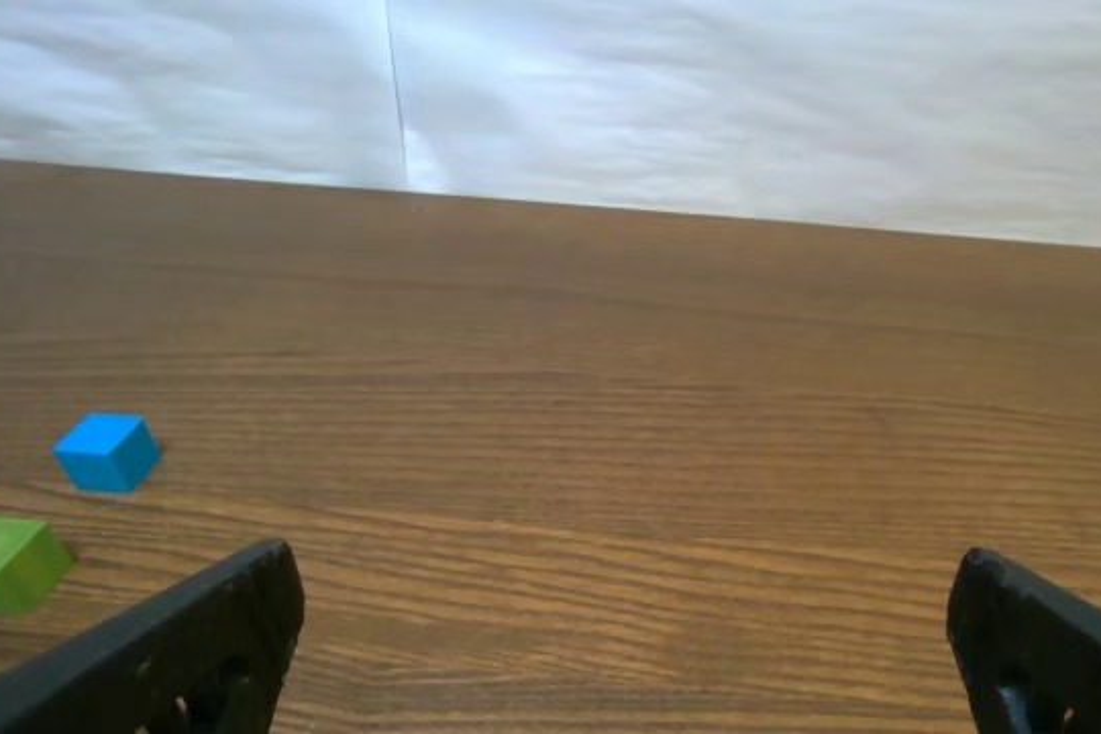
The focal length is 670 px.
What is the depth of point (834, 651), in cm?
26.8
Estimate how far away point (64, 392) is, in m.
0.373
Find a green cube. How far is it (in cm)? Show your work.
Location: (13, 561)
Opposite edges: (22, 518), (22, 612)
Size in pixels = 612 - 518 = 94 px
Actual size: about 3.7 cm
Distance = focal length * actual size / size in pixels = 670 * 3.7 / 94 = 26.4 cm
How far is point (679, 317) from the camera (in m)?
0.469
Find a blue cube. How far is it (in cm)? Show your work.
Location: (107, 449)
Opposite edges: (107, 414), (107, 490)
Size in pixels = 490 - 414 = 76 px
Actual size: about 3.6 cm
Distance = focal length * actual size / size in pixels = 670 * 3.6 / 76 = 31.7 cm
